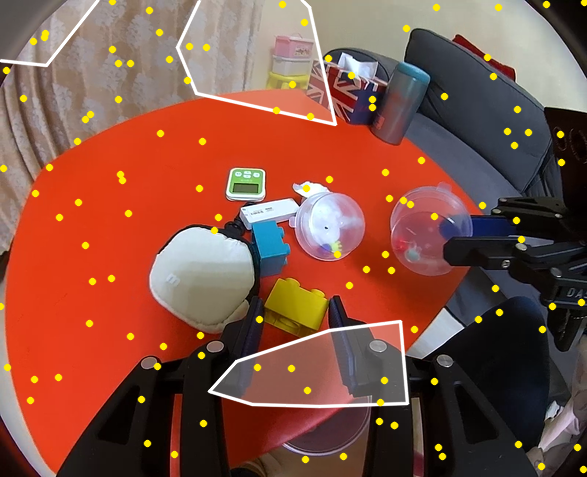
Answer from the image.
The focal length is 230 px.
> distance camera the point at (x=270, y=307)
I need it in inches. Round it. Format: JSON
{"answer_in": 5}
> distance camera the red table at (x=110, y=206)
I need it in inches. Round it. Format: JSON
{"answer_in": 7}
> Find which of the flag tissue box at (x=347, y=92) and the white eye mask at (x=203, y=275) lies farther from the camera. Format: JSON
{"answer": "flag tissue box"}
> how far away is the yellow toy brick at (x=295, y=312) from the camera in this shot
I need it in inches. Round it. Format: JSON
{"answer_in": 5}
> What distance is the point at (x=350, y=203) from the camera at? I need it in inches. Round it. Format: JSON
{"answer_in": 7}
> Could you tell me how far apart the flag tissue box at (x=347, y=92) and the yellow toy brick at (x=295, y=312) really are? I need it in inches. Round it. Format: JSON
{"answer_in": 16}
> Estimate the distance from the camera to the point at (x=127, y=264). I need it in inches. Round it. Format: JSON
{"answer_in": 6}
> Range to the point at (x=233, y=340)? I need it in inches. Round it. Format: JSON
{"answer_in": 3}
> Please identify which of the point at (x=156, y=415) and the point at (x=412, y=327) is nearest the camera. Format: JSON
{"answer": "point at (x=156, y=415)"}
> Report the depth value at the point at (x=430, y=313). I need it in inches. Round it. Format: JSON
{"answer_in": 7}
